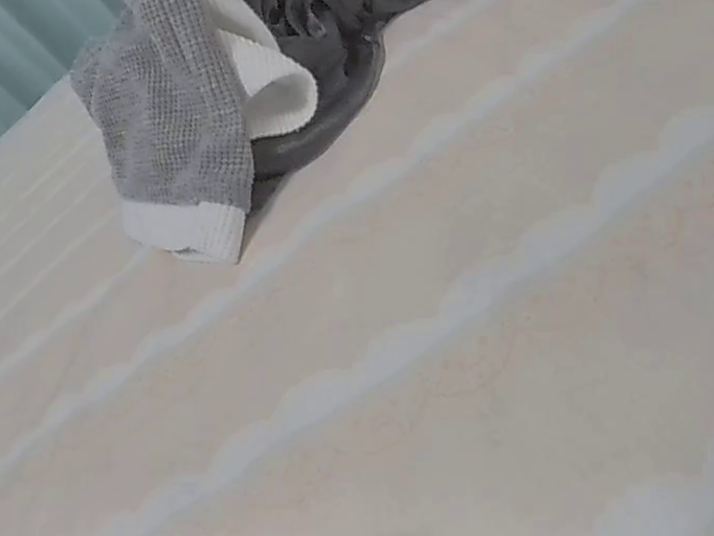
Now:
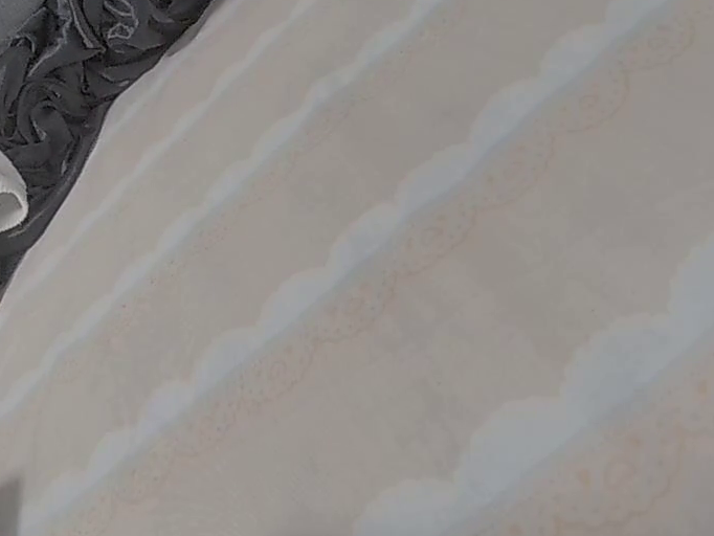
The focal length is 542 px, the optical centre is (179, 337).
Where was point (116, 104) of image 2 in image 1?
[405, 20]
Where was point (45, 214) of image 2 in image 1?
[329, 128]
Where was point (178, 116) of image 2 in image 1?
[569, 20]
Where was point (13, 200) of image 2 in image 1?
[293, 94]
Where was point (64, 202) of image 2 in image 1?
[359, 116]
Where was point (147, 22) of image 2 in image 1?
out of view
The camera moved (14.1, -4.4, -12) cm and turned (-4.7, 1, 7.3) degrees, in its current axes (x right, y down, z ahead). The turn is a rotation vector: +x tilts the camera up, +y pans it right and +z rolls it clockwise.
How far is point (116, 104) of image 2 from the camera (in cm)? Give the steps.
Match in image 1: (405, 20)
Lens distortion: too large to triangulate
Depth by eye ≈ 37.0 cm
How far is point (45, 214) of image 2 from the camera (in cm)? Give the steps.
Match in image 1: (329, 128)
Lens distortion: too large to triangulate
Depth by eye ≈ 34.6 cm
